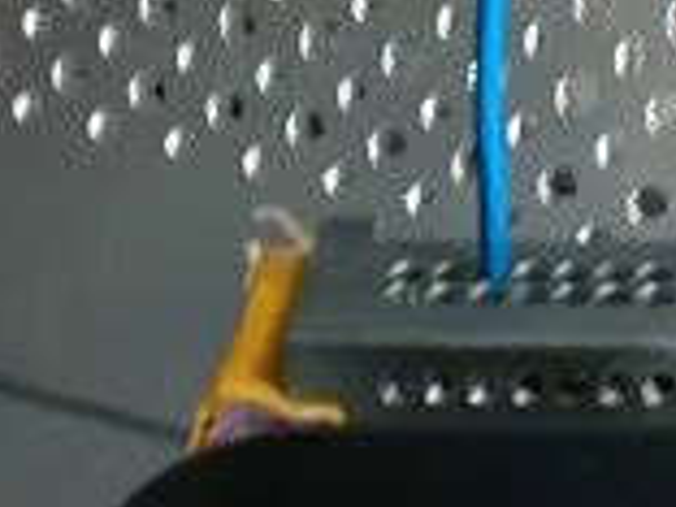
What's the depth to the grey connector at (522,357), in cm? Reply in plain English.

Roughly 11.0cm.

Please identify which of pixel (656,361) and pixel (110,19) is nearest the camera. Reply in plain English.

Pixel (656,361) is closer.

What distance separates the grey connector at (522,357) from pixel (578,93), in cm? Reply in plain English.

17.1cm or so.

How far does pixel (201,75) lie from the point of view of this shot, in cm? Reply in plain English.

About 30.4cm.

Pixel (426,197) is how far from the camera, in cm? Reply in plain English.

Looks like 29.0cm.

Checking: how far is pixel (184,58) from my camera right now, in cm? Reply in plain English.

Roughly 30.7cm.

